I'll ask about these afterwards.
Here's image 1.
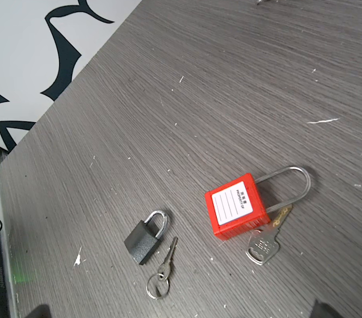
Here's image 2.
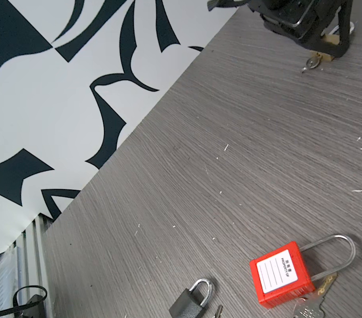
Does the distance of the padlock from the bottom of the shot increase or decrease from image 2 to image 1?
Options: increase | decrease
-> increase
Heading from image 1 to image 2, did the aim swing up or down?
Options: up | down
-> up
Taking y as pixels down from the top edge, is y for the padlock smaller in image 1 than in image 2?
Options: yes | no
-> yes
